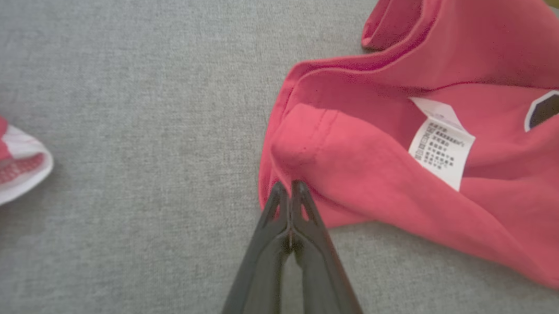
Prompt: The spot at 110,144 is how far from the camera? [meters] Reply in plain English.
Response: That's 0.110 metres.

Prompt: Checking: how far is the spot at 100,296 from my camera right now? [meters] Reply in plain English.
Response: It's roughly 0.087 metres from the lens.

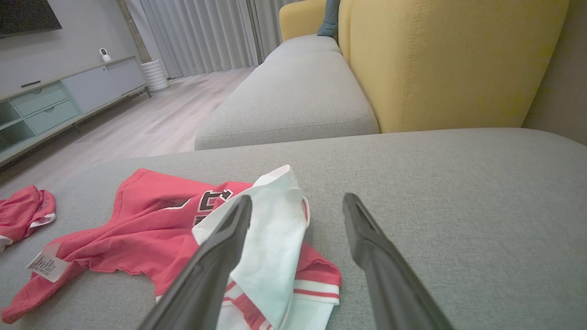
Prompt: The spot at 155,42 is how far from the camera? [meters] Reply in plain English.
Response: That's 3.443 metres.

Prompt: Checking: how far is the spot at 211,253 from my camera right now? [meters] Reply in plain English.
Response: It's roughly 0.074 metres from the lens.

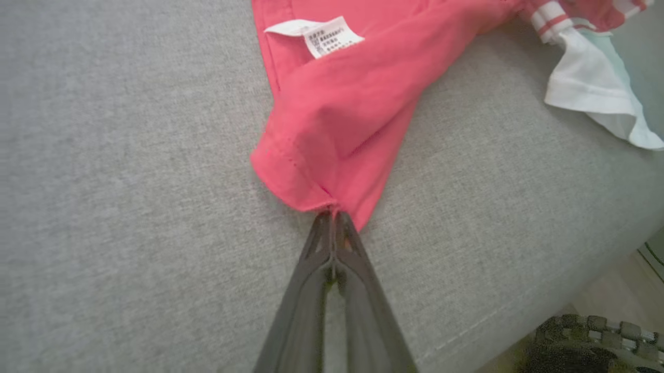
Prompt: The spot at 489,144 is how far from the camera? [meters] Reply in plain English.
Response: That's 0.137 metres.

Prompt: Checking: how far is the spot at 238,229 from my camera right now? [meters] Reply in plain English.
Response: It's roughly 0.096 metres from the lens.

